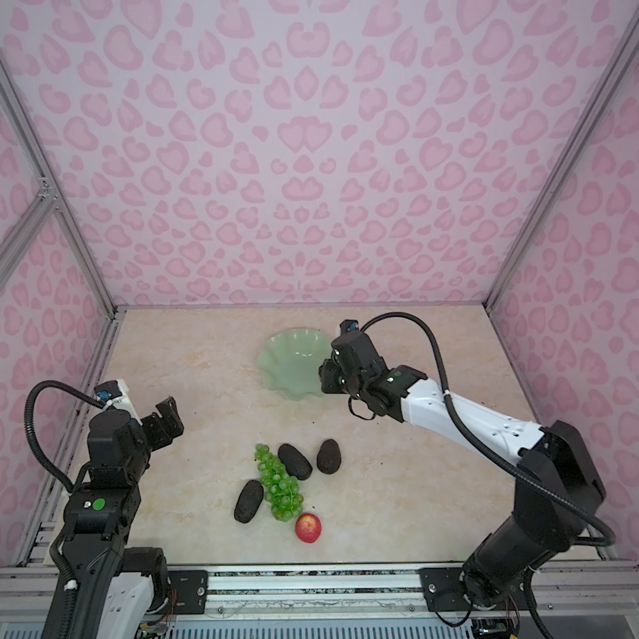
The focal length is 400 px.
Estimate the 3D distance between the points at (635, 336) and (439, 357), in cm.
47.3
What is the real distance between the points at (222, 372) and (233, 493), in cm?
33.1
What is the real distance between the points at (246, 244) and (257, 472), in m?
0.598
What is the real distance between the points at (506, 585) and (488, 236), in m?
0.835
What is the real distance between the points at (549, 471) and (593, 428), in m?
0.598
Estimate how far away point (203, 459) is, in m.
0.925
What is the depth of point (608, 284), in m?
0.838
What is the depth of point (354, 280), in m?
1.202
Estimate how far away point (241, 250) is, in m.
1.117
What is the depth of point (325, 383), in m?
0.781
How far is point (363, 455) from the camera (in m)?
0.931
